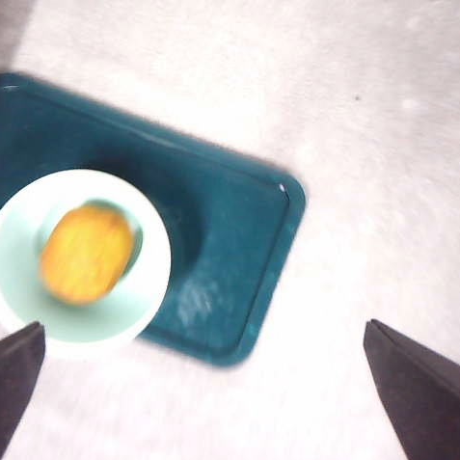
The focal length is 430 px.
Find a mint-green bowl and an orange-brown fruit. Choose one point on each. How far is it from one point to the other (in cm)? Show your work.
Mint-green bowl: at (13, 289), depth ≈ 29.8 cm
Orange-brown fruit: at (86, 253), depth ≈ 29.4 cm
Offset across the image ≈ 5.6 cm
Depth offset = 29.8 - 29.4 = 0.4 cm
Straight-line distance = √(offset across the image² + depth offset²) = √(5.6² + 0.4²) = 5.6 cm
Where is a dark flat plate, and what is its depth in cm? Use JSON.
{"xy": [217, 222], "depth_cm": 33.8}
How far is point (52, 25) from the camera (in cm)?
33.8
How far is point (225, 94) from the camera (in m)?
0.340
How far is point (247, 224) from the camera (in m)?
0.338
